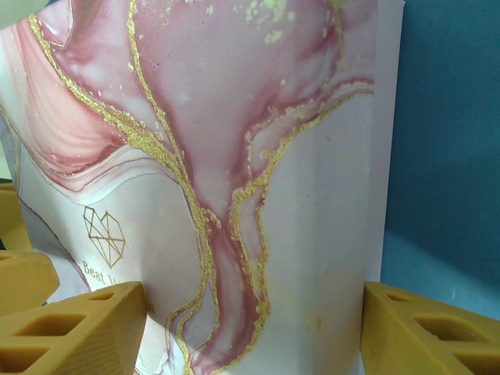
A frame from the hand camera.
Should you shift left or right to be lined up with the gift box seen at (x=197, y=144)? Left.
